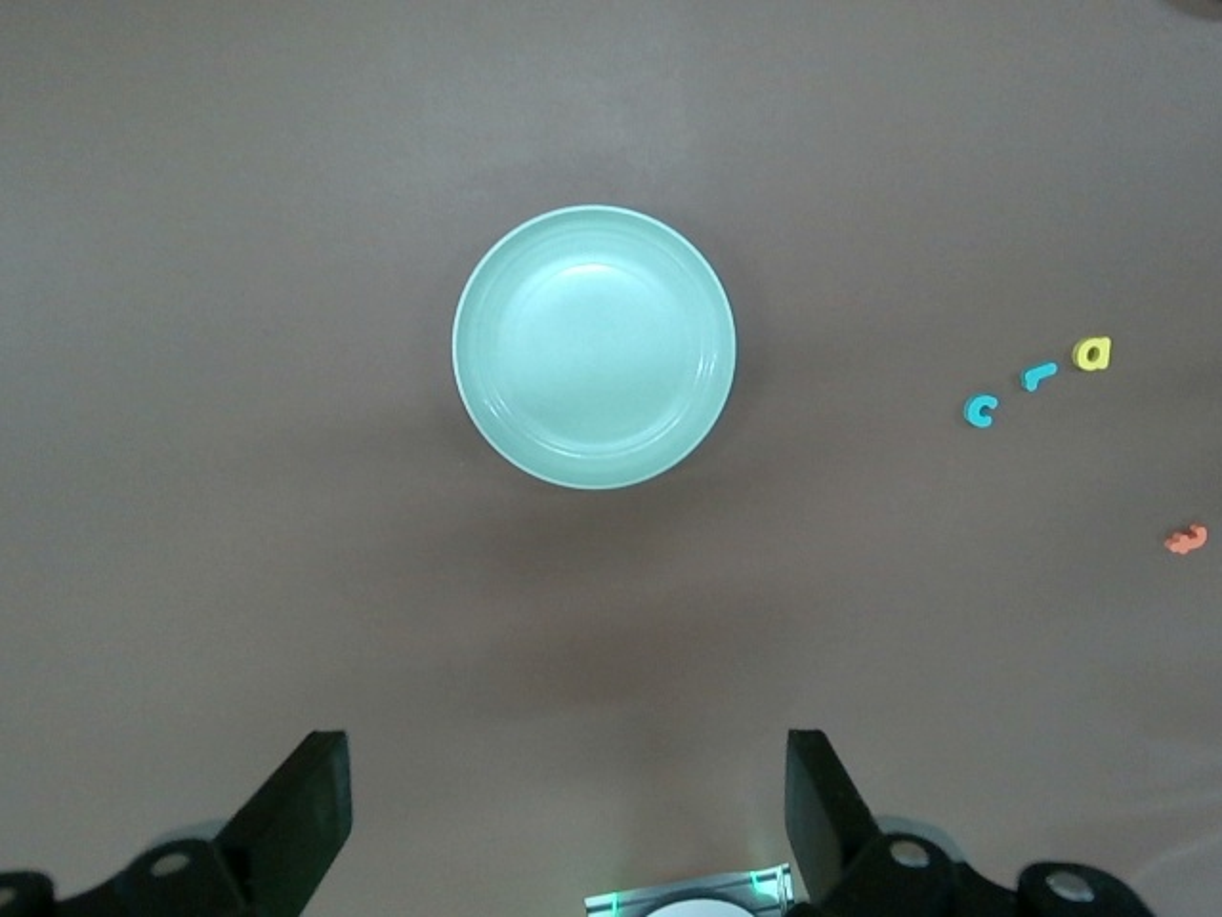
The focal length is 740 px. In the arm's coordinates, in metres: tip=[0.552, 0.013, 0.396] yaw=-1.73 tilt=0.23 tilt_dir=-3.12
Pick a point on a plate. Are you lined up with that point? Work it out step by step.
Plate: pixel (592, 323)
Where the gripper would land: (578, 383)
Error right in the picture ≈ 0.011 m
Error up in the picture ≈ 0.042 m
Picture right, in the arm's axes = (cos(yaw), sin(yaw)) = (cos(-1.73), sin(-1.73)) = (-0.159, -0.987)
Picture up, in the arm's axes = (-sin(yaw), cos(yaw)) = (0.987, -0.159)
Move = error right × picture right + error up × picture up = 0.011 × (-0.159, -0.987) + 0.042 × (0.987, -0.159) = (0.040, -0.018) m
Target = tip + move = (0.552, 0.013) + (0.040, -0.018) = (0.592, -0.005) m
Length of the move = √(0.040² + (-0.018)²) = 0.044 m
Lined up (within 0.02 m)? 0.044 ≥ 0.02, so no
